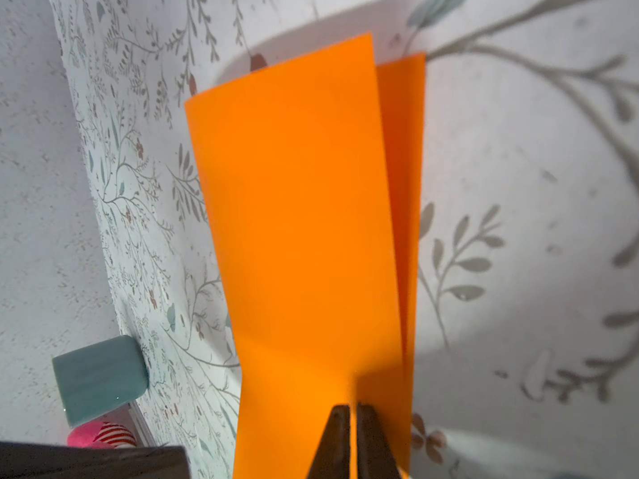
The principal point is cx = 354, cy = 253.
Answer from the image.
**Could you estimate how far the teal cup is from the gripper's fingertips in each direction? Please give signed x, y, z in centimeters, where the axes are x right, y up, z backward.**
-28.1, -7.9, -24.0

